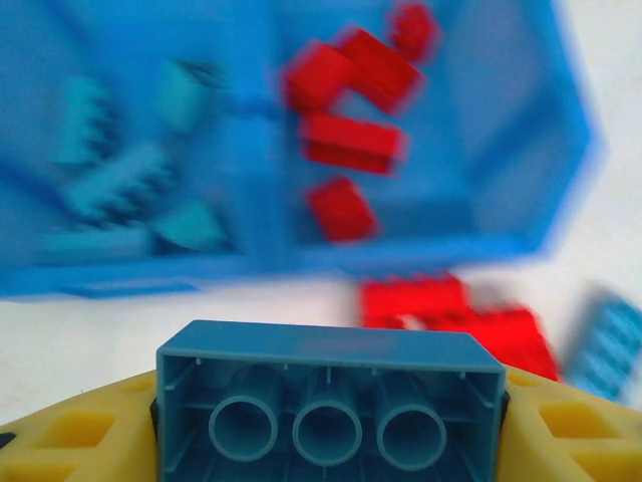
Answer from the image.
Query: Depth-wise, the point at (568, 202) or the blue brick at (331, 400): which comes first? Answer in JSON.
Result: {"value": "blue brick at (331, 400)"}
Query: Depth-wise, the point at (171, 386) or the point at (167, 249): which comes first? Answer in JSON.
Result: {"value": "point at (171, 386)"}
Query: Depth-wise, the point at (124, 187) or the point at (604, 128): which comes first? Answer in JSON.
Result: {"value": "point at (124, 187)"}
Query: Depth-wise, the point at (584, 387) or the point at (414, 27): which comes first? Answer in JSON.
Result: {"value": "point at (584, 387)"}
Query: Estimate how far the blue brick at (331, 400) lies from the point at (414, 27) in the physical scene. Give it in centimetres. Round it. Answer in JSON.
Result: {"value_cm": 29}
